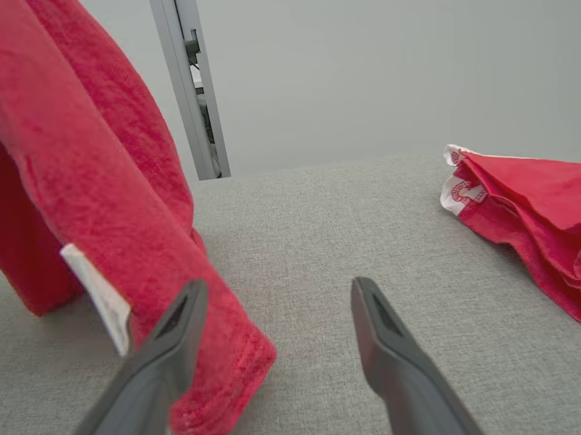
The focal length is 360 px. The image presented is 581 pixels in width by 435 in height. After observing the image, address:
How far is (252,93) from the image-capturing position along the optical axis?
643 mm

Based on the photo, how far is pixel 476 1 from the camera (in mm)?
596

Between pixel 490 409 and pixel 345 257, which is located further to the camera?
pixel 345 257

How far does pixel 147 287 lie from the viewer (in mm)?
125

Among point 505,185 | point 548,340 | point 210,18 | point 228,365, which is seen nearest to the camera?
point 228,365

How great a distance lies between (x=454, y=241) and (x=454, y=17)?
512 mm

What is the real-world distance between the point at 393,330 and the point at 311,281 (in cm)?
15.2

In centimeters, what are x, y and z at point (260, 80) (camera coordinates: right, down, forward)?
(-5.2, -24.1, 63.3)

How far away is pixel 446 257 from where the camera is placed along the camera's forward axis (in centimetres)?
24.9

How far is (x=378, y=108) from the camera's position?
0.674 meters

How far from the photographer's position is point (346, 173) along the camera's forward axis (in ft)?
1.302

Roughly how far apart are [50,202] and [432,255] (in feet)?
0.744

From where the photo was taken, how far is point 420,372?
0.241 ft

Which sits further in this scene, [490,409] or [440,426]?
[490,409]

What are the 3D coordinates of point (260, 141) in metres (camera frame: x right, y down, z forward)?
(-0.057, -0.146, 0.689)

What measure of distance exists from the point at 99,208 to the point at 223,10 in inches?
21.99

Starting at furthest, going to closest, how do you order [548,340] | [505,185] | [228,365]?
1. [505,185]
2. [548,340]
3. [228,365]

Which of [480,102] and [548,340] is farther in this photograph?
[480,102]

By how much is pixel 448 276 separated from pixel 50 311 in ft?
0.858

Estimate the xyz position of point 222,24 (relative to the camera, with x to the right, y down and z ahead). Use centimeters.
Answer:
(-11.1, -31.6, 58.4)

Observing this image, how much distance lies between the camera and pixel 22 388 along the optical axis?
18.0 cm

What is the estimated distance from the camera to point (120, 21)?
55.9 cm

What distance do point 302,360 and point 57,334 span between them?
15.2 centimetres
